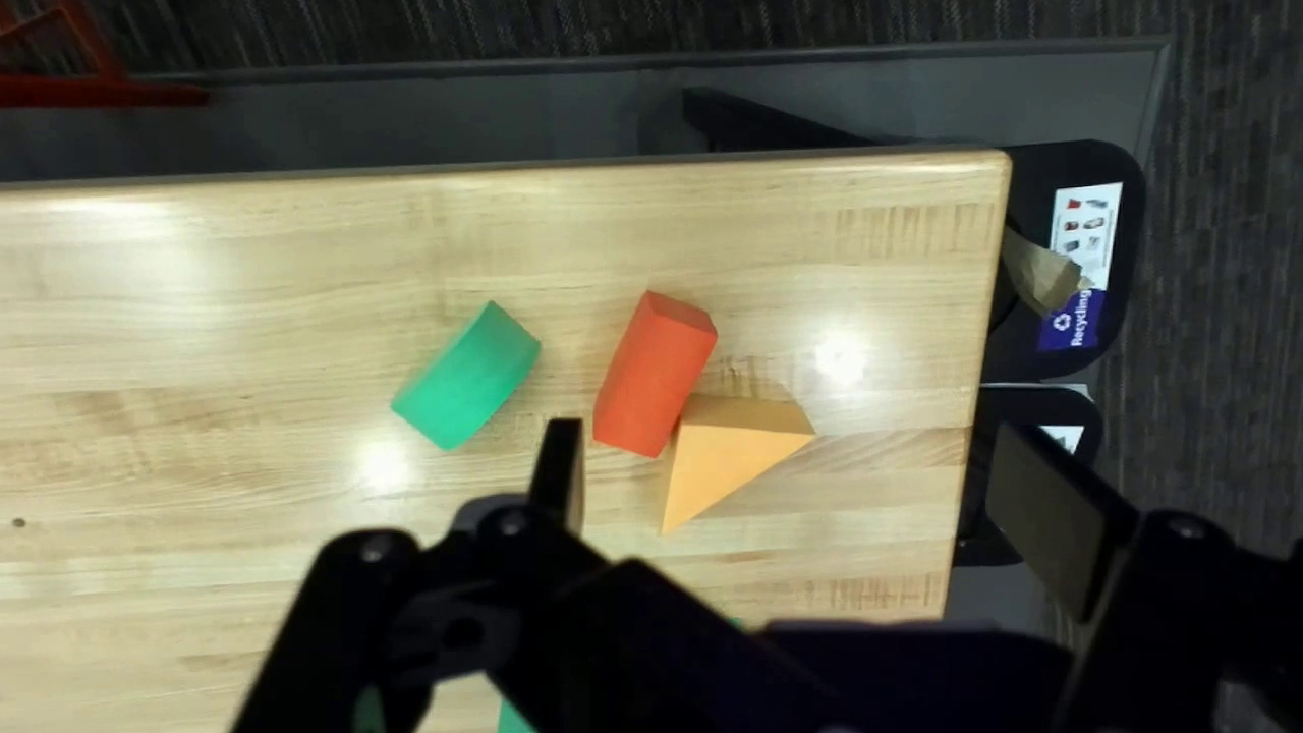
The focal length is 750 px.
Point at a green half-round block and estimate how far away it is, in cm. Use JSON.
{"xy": [470, 375], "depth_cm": 36.1}
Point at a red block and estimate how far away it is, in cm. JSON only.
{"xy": [657, 378], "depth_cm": 36.5}
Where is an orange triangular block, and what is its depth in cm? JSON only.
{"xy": [722, 462], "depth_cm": 39.1}
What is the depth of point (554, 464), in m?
0.133
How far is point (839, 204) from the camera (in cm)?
38.2
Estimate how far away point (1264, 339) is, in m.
1.538
